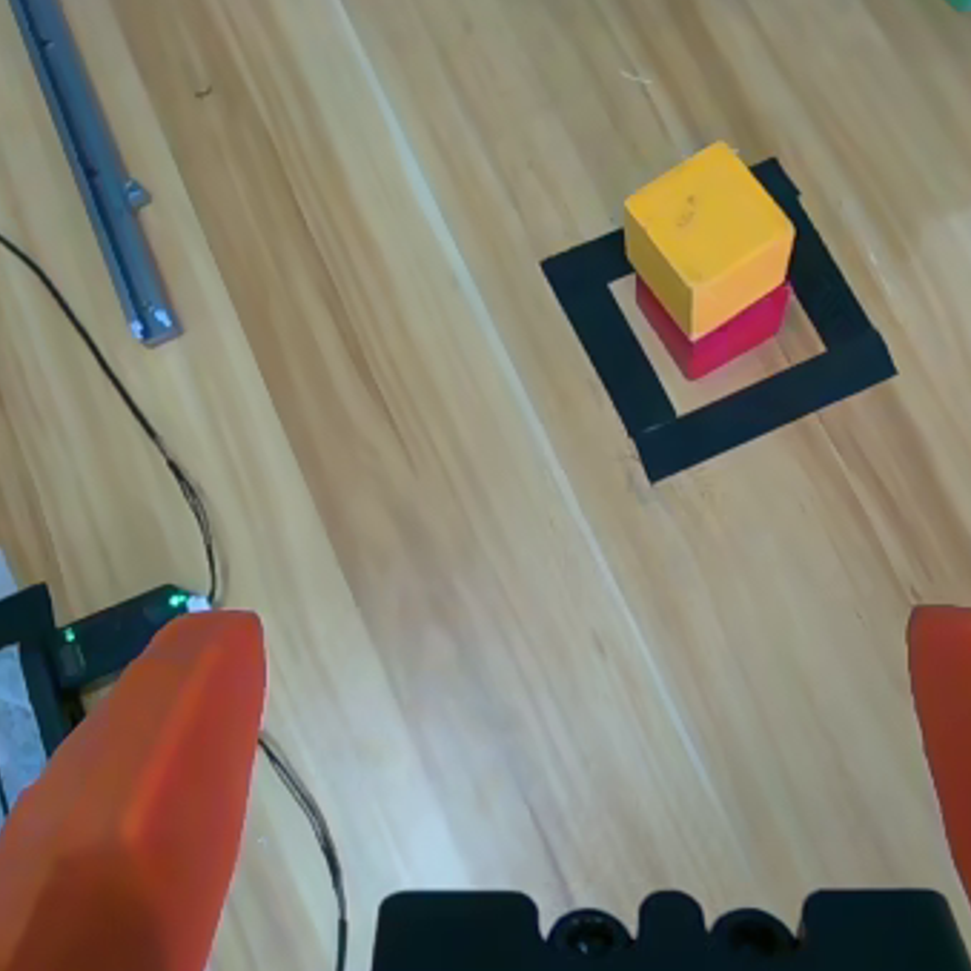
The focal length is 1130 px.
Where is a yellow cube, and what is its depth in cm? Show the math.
Pixel: (706, 233)
Endpoints: (665, 176), (751, 301)
Size in the image = √((751 - 665)² + (301 - 176)²) = 152 px
True size ≈ 5.0 cm
Depth = focal length · true size / size in the image = 1130 · 5.0 / 152 = 37.2 cm
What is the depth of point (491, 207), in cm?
45.1
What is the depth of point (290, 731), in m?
0.414
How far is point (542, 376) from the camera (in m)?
0.434
